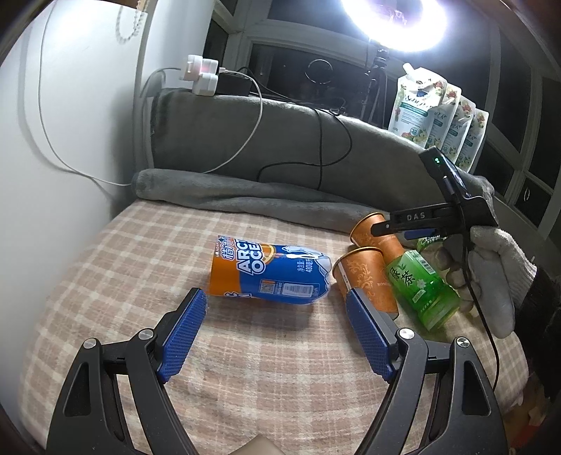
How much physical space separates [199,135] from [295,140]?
173 millimetres

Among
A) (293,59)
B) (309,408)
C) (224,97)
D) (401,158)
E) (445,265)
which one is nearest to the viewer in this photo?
(309,408)

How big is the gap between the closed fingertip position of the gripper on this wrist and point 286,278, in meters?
0.076

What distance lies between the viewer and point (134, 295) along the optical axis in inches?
7.82

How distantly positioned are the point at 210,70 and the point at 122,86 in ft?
0.562

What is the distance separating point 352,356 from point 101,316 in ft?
0.895

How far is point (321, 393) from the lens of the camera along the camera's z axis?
157 mm

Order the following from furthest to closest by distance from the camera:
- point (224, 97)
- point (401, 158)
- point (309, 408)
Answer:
point (401, 158), point (224, 97), point (309, 408)

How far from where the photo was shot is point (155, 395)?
0.043 metres

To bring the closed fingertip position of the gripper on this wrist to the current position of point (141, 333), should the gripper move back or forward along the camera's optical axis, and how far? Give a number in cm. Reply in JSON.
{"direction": "back", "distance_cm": 6.2}

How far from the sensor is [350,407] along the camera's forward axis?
14.4 centimetres

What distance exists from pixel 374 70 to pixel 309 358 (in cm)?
52.7

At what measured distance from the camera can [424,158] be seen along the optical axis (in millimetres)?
206

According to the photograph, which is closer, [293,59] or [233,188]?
[233,188]

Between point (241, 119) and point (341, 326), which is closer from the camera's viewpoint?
point (341, 326)

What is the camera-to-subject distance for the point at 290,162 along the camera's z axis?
0.352 metres

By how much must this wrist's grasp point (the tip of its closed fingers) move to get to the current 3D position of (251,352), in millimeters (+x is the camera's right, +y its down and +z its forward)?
(-23, 79, 53)

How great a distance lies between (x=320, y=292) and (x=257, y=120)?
0.285m

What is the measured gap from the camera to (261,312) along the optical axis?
0.226 meters

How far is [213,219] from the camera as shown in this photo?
1.125 ft

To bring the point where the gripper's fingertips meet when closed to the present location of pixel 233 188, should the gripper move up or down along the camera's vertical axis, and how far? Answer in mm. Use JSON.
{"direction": "up", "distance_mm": 110}

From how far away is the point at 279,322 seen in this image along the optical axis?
0.219 m

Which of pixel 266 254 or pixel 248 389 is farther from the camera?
pixel 266 254

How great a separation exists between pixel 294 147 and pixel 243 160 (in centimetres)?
9.5

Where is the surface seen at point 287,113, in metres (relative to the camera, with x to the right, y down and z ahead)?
(0.018, -0.198, 0.320)

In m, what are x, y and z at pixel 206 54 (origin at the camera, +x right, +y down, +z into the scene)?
(-0.313, -0.801, 0.681)

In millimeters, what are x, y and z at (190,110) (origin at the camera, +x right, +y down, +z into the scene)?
(-155, -219, 319)
